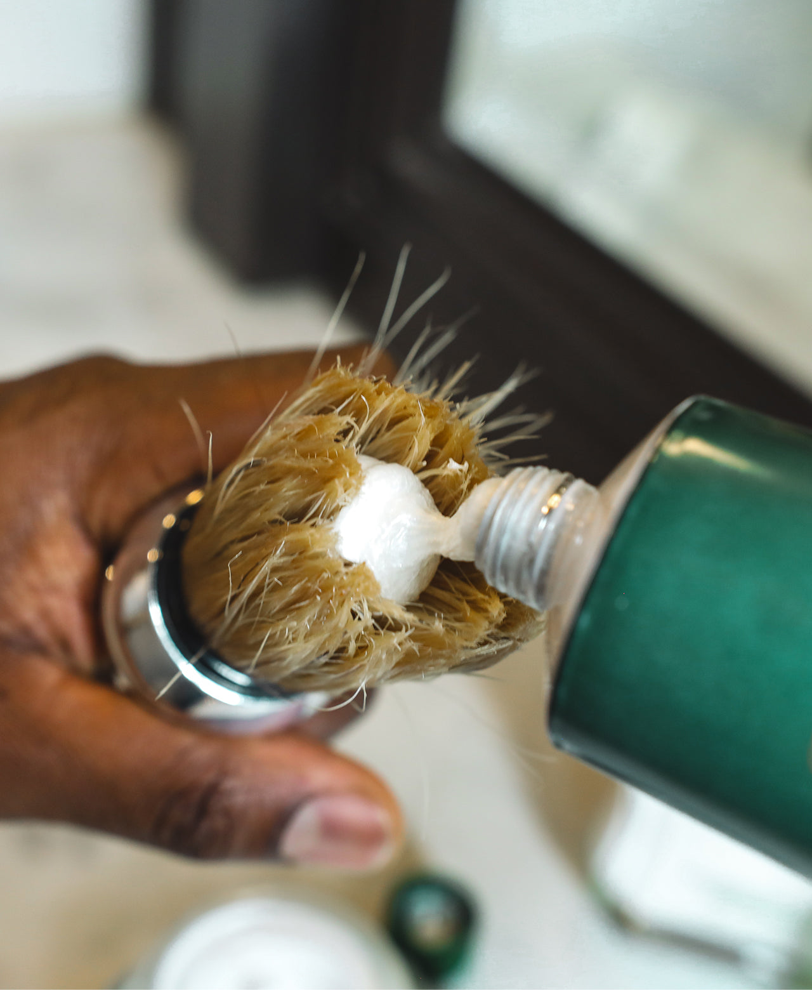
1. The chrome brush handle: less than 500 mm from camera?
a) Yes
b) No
a
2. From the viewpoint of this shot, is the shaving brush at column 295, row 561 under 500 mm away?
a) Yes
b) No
a
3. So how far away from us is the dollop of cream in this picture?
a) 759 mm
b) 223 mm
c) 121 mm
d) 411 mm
b
